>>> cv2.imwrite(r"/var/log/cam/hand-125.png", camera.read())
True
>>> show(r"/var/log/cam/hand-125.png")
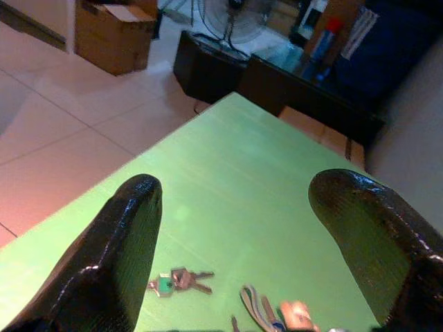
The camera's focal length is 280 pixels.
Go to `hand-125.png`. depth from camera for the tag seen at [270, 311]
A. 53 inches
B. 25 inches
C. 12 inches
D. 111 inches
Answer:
C. 12 inches
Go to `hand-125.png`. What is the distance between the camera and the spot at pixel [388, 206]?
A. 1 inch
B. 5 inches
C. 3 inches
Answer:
C. 3 inches
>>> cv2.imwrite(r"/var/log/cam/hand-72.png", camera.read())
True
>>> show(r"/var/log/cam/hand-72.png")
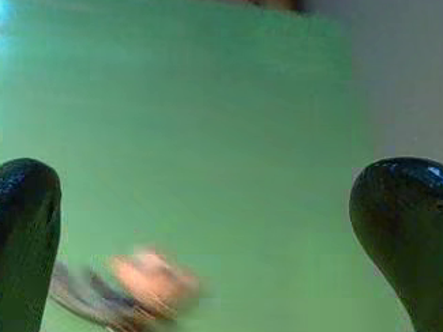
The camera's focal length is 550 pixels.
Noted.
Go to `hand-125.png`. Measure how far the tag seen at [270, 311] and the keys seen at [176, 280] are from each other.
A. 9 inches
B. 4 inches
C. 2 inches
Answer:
B. 4 inches
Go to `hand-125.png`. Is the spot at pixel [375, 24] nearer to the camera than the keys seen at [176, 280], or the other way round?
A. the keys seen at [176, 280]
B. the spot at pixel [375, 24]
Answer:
A. the keys seen at [176, 280]
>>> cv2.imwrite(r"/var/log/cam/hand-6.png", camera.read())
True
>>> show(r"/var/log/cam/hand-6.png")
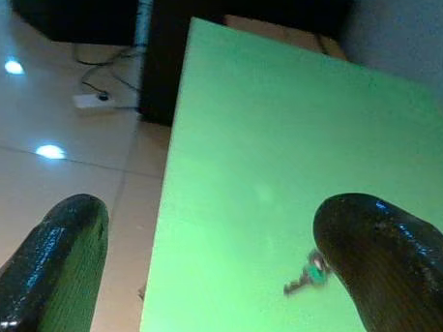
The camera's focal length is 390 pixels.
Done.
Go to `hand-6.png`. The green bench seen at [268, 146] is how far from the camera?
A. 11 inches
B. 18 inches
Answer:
B. 18 inches
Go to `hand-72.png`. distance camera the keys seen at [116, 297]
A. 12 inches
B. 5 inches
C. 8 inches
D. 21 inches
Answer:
A. 12 inches
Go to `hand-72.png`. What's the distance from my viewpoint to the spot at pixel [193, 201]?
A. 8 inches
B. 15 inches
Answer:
B. 15 inches
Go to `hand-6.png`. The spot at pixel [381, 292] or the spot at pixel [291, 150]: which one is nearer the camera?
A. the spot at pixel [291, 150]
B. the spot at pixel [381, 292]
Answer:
B. the spot at pixel [381, 292]
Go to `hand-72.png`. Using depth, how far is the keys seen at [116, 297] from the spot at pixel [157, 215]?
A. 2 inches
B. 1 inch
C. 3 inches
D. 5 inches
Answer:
C. 3 inches
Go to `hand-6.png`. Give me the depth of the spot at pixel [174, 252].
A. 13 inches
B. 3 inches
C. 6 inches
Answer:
A. 13 inches
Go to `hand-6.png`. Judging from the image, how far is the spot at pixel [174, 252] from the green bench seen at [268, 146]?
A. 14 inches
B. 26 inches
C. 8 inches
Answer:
C. 8 inches
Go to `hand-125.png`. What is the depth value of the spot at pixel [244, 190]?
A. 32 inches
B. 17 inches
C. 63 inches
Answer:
B. 17 inches
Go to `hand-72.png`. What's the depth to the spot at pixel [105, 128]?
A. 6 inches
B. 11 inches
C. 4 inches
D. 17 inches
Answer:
D. 17 inches
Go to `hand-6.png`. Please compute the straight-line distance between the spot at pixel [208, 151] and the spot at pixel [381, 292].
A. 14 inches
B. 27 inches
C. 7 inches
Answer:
A. 14 inches
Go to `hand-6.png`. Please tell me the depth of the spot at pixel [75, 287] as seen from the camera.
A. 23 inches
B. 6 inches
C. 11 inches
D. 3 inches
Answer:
D. 3 inches
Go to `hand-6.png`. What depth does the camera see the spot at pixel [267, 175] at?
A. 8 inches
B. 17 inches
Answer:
B. 17 inches
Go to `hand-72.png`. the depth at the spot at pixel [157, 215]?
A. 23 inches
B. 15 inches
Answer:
B. 15 inches
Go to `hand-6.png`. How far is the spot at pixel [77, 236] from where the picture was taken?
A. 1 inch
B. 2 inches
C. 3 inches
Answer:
C. 3 inches
